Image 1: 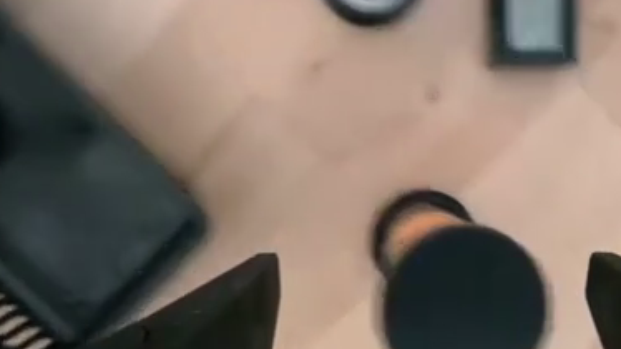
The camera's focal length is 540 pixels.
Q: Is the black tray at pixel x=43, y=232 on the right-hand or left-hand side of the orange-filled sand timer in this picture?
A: Left.
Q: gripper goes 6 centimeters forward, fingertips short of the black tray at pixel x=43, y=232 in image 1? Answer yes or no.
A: Yes.
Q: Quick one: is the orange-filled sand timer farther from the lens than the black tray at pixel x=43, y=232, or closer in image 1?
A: Closer.
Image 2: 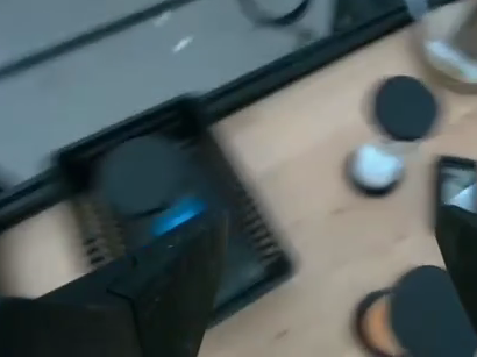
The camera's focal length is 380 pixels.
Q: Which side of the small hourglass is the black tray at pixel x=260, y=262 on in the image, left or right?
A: Left.
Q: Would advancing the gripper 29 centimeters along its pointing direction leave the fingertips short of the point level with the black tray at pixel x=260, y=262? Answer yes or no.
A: No.
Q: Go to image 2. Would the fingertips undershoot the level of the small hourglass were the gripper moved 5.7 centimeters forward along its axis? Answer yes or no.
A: Yes.
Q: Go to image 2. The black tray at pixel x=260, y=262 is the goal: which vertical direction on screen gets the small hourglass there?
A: Down.
